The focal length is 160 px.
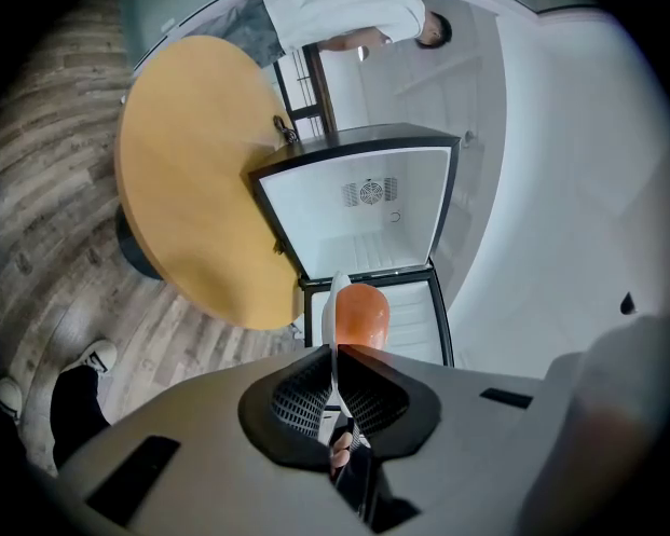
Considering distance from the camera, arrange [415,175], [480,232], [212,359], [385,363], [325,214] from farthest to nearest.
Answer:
[480,232] → [212,359] → [325,214] → [415,175] → [385,363]

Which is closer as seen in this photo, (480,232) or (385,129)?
(385,129)

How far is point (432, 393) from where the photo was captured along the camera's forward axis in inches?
1.96

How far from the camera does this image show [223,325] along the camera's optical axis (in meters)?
0.97

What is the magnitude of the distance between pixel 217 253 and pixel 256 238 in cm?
12.9

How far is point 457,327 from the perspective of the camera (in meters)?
2.55

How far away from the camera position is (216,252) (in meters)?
0.24

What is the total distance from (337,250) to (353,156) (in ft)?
1.28

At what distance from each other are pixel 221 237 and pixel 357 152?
0.982 feet

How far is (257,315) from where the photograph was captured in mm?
329

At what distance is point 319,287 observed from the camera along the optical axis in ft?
1.75

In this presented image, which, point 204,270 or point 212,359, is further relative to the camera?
point 212,359

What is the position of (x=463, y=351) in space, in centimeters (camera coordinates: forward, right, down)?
(308.4, 307.8, 200.5)

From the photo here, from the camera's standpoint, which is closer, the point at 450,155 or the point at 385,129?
the point at 450,155

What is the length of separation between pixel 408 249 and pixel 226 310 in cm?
57.4

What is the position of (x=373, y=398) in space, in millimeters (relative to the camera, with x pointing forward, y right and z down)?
(72, 21, 70)

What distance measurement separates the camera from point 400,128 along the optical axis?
0.33m

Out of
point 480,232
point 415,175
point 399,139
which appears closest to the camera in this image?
point 399,139

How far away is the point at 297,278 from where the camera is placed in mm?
576

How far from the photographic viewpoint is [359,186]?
52.2cm

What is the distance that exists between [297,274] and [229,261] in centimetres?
31.9

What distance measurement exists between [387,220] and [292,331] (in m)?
1.95

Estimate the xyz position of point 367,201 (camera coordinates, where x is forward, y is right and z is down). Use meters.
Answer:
(0.565, 0.119, -0.246)
